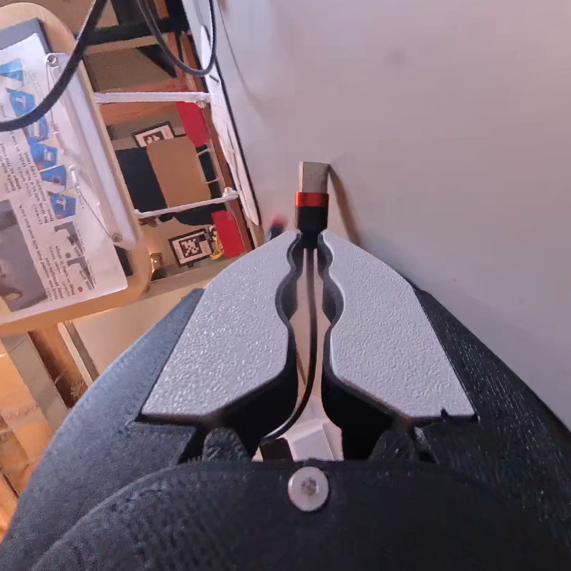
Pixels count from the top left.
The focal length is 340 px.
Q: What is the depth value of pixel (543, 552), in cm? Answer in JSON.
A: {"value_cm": 4.4}
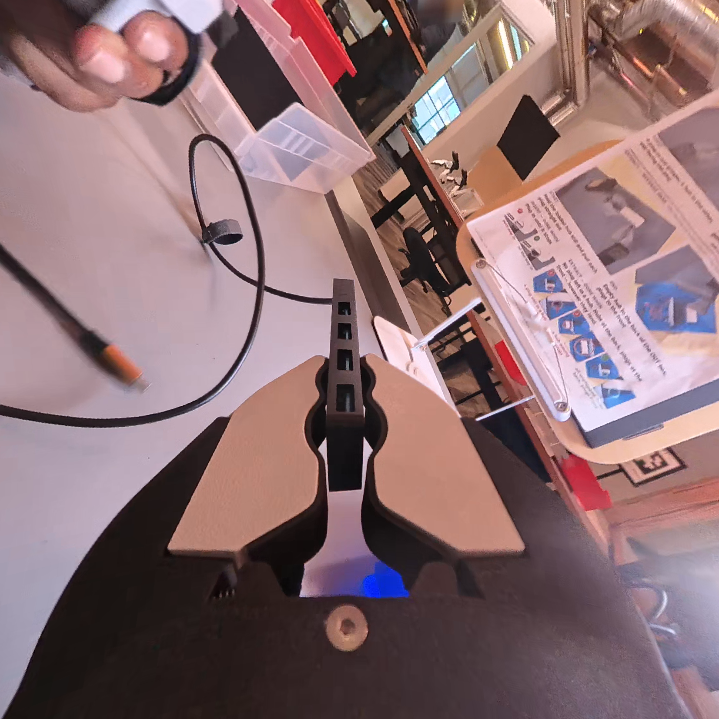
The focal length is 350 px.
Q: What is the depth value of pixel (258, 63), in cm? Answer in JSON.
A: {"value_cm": 47.4}
